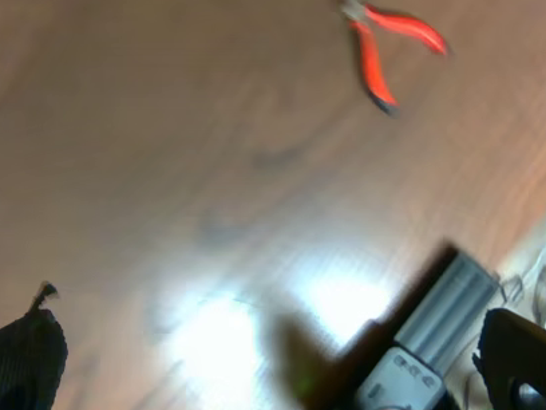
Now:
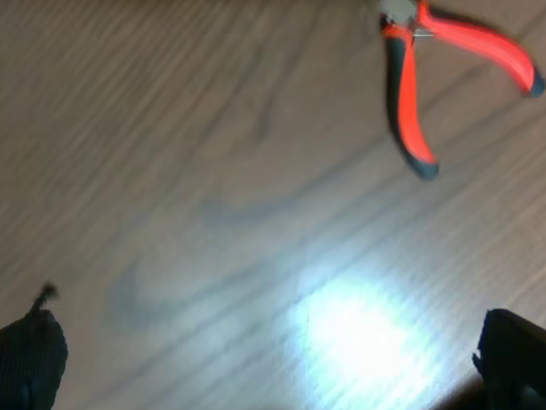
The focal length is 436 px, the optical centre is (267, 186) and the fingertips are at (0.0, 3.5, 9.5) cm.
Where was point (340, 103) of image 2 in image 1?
[328, 75]
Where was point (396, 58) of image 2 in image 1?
[359, 39]
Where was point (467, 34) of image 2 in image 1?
[399, 22]
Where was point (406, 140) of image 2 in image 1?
[374, 91]
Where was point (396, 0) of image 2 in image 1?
[351, 5]
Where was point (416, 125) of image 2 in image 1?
[381, 79]
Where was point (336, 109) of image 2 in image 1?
[326, 79]
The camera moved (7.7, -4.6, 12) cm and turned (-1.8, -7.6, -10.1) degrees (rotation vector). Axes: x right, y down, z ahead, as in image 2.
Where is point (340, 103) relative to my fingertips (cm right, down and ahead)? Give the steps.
In image 1: (328, 75)
Lens distortion: small
Corrected for the turn = (328, 75) rotated by (1.8, 7.6, 10.1) degrees = (410, 75)
Parallax in x = 410 - 340 = 70 px
Pixels from centre = 410 - 267 = 143 px
Depth = (focal length * move right - pixels from centre * move ahead) / parallax = (436 * 7.7 - 143 * 12) / 70 = (3357.2 - 1716) / 70 = 1641.2 / 70 = 23.4 cm
Right of the camera = (x - centre x) * depth / focal length = (340 - 267) * 23.4 / 436 = 3.9 cm
Down from the camera = (y - centre y) * depth / focal length = (103 - 186) * 23.4 / 436 = -4.5 cm
Offset = (right, down, depth) - fingertips = (3.9, -4.5, 23.4) - (0.0, 3.5, 9.5) = (3.9, -8.0, 13.9) cm
If I closed now, would that point be between the fingertips? no
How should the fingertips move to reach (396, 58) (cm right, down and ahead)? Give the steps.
In image 1: (359, 39)
Lens distortion: small
Corrected for the turn = (359, 39) rotated by (1.8, 7.6, 10.1) degrees = (450, 42)
Parallax in x = 450 - 396 = 54 px
Pixels from centre = 450 - 267 = 183 px
Depth = (focal length * move right - pixels from centre * move ahead) / parallax = (436 * 7.7 - 183 * 12) / 54 = (3357.2 - 2196) / 54 = 1161.2 / 54 = 21.5 cm
Right of the camera = (x - centre x) * depth / focal length = (396 - 267) * 21.5 / 436 = 6.4 cm
Down from the camera = (y - centre y) * depth / focal length = (58 - 186) * 21.5 / 436 = -6.3 cm
Offset = (right, down, depth) - fingertips = (6.4, -6.3, 21.5) - (0.0, 3.5, 9.5) = (6.4, -9.8, 12.0) cm
If I closed now, would that point be between the fingertips? no
